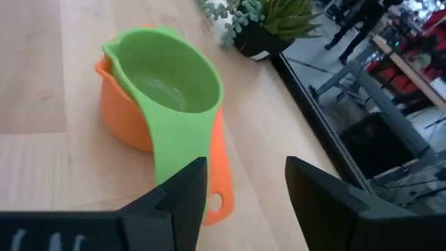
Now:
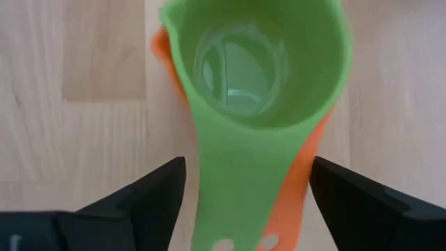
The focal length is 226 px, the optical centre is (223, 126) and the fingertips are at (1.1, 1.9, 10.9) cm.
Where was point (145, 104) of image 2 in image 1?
[66, 135]
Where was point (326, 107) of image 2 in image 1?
[216, 105]
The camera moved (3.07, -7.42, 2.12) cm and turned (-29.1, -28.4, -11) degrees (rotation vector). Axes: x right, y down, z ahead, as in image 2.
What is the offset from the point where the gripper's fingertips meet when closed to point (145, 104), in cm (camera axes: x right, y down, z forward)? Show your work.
In image 1: (66, 135)
Lens distortion: small
With the camera's turn undone = (66, 135) rotated by (29.1, 28.4, 11) degrees = (201, 1)
Parallax in y = 1 − 104 = -103 px
Pixels from centre = 1 − 126 = -125 px
Depth = (focal length × move down − pixels from centre × move ahead) ÷ parallax = (226 × (-7.42) − (-125) × 2.12) ÷ (-103) = (-1676.92 − (-265)) ÷ (-103) = -1411.92 ÷ (-103) = 13.7 cm
Right of the camera = (x − centre x) × depth ÷ focal length = (145 − 223) × 13.7 ÷ 226 = -4.7 cm
Down from the camera = (y − centre y) × depth ÷ focal length = (104 − 126) × 13.7 ÷ 226 = -1.3 cm
From the fingertips = (right, down, depth) − fingertips = (-4.7, -1.3, 13.7) − (1.1, 1.9, 10.9) = (-5.8, -3.2, 2.8) cm
Would the fingertips close on that exact spot? no
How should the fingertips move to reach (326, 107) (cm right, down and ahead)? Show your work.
In image 1: (216, 105)
Lens distortion: small
With the camera's turn undone = (216, 105) rotated by (29.1, 28.4, 11) degrees = (372, -32)
Parallax in y = -32 − 107 = -139 px
Pixels from centre = -32 − 126 = -158 px
Depth = (focal length × move down − pixels from centre × move ahead) ÷ parallax = (226 × (-7.42) − (-158) × 2.12) ÷ (-139) = (-1676.92 − (-334.96)) ÷ (-139) = -1341.96 ÷ (-139) = 9.7 cm
Right of the camera = (x − centre x) × depth ÷ focal length = (326 − 223) × 9.7 ÷ 226 = 4.4 cm
Down from the camera = (y − centre y) × depth ÷ focal length = (107 − 126) × 9.7 ÷ 226 = -0.8 cm
From the fingertips = (right, down, depth) − fingertips = (4.4, -0.8, 9.7) − (1.1, 1.9, 10.9) = (3.3, -2.7, -1.2) cm
Would the fingertips close on that exact spot? no
